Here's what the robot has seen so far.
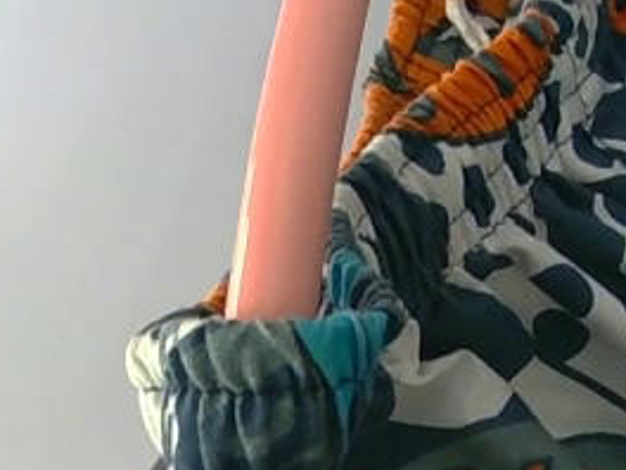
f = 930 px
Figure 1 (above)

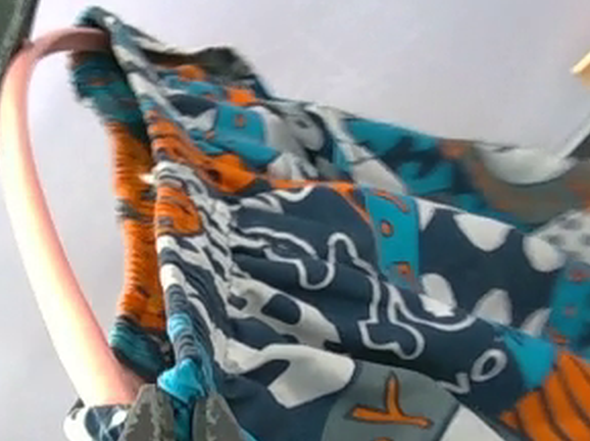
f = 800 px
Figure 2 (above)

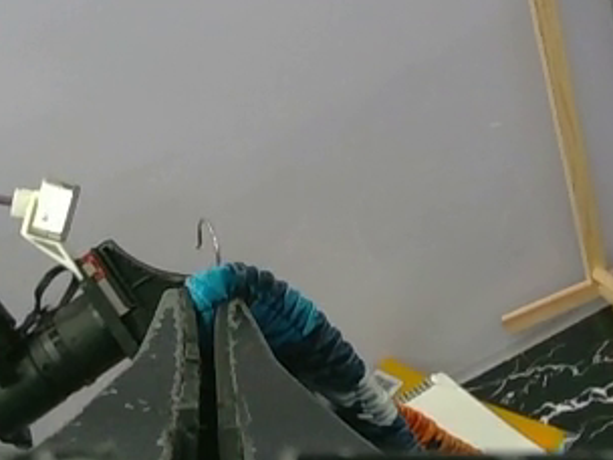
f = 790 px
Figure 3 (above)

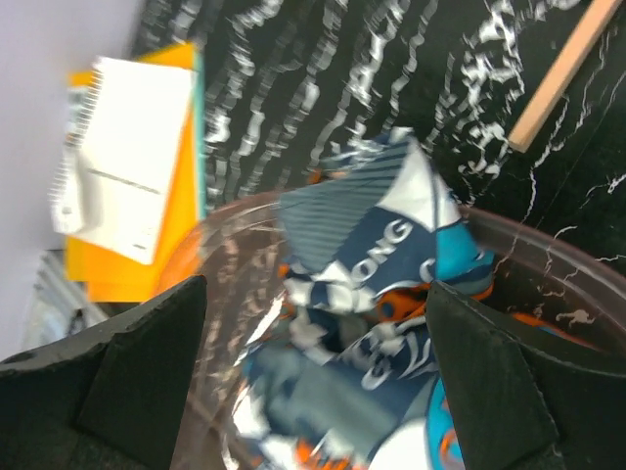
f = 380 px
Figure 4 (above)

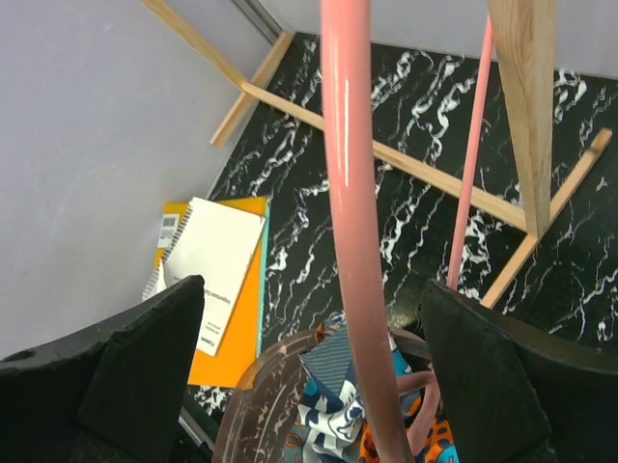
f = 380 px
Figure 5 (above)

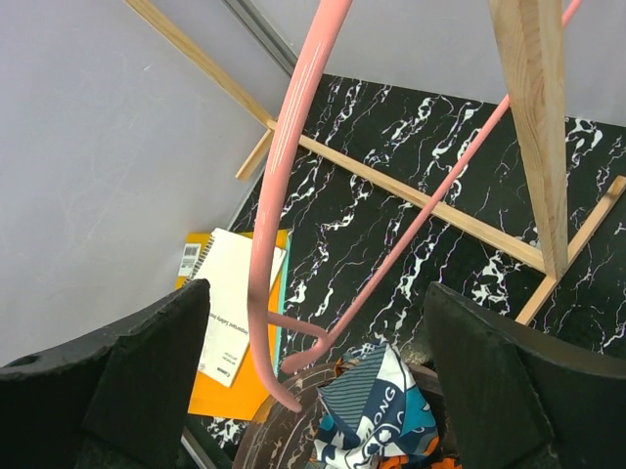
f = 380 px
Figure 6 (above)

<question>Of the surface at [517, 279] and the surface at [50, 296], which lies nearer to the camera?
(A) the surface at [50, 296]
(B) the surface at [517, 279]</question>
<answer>(B) the surface at [517, 279]</answer>
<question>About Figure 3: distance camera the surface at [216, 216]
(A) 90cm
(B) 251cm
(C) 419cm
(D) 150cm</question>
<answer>(A) 90cm</answer>
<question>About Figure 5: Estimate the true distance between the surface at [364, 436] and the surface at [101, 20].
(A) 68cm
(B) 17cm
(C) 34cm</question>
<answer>(A) 68cm</answer>
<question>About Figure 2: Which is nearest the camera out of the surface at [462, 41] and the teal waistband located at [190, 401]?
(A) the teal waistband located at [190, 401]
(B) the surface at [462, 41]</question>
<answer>(A) the teal waistband located at [190, 401]</answer>
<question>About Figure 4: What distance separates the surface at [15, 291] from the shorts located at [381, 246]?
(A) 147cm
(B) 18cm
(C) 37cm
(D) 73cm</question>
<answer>(D) 73cm</answer>
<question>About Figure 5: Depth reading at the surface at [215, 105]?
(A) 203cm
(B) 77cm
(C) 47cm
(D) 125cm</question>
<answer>(B) 77cm</answer>
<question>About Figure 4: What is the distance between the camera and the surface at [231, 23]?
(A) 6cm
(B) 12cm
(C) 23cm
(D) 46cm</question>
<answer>(D) 46cm</answer>
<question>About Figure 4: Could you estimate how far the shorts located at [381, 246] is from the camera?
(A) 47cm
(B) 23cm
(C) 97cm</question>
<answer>(B) 23cm</answer>
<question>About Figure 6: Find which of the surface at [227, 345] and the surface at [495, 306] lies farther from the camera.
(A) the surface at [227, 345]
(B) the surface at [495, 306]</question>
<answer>(A) the surface at [227, 345]</answer>
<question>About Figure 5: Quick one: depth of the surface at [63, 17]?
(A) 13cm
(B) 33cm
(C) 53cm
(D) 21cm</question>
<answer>(C) 53cm</answer>
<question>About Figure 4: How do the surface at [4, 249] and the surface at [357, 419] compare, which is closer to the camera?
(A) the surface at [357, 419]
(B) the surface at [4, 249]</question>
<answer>(A) the surface at [357, 419]</answer>
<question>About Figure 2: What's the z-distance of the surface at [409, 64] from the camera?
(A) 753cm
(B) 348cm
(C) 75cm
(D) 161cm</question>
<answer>(C) 75cm</answer>
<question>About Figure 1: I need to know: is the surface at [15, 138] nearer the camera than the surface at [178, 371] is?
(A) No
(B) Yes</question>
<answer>(A) No</answer>
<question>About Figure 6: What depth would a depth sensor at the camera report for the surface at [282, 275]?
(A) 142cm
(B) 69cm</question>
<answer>(B) 69cm</answer>
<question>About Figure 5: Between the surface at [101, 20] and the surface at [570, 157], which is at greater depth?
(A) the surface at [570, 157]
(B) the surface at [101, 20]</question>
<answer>(B) the surface at [101, 20]</answer>
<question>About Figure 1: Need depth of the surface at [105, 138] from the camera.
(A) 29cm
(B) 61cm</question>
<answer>(B) 61cm</answer>
